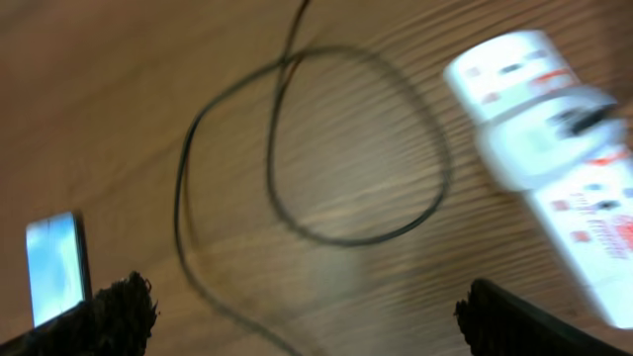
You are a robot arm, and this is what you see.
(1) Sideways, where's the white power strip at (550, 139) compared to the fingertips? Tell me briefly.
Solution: About 13.8 cm to the right, I think.
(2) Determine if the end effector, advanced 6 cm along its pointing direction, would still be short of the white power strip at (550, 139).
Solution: Yes.
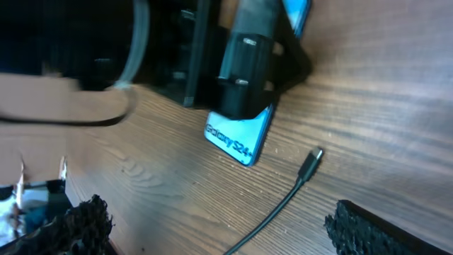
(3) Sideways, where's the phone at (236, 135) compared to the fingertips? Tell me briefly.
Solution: About 1.1 cm to the right, I think.
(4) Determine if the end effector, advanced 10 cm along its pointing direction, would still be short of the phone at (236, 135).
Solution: Yes.
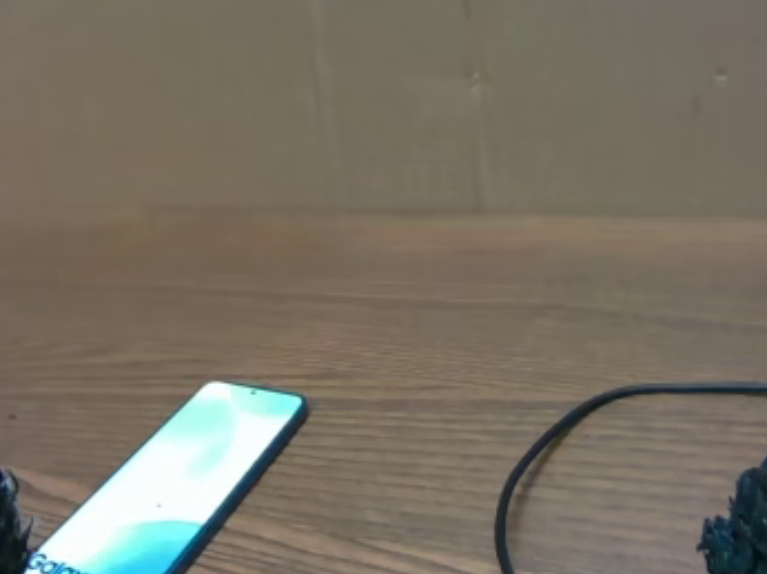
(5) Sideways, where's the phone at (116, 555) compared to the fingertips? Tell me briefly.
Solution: About 12.5 cm to the left, I think.
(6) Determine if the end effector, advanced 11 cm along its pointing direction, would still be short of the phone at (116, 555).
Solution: Yes.
